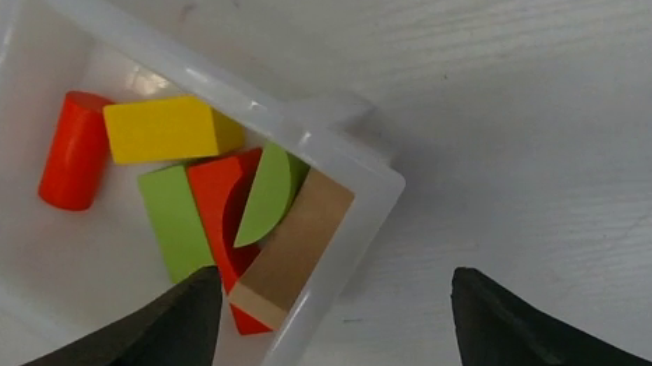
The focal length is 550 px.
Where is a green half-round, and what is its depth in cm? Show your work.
Position in the image: (267, 192)
Opposite edges: (249, 193), (289, 206)
Span in the image = sqrt((289 - 249)**2 + (206 - 193)**2) = 42 px
Physical span ~ 1.7 cm
Distance from the camera = focal length * physical span / span in the image = 550 * 1.7 / 42 = 22.3 cm
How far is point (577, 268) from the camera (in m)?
0.216
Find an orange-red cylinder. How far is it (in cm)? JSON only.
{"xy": [74, 150], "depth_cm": 23.2}
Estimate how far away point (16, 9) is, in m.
0.226
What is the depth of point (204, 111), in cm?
20.7
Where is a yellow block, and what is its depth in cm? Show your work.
Position in the image: (172, 127)
Opposite edges: (171, 96), (179, 160)
Span in the image = sqrt((179 - 171)**2 + (160 - 96)**2) = 64 px
Physical span ~ 2.5 cm
Distance from the camera = focal length * physical span / span in the image = 550 * 2.5 / 64 = 21.5 cm
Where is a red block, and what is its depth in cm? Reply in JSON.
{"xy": [217, 201], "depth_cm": 21.5}
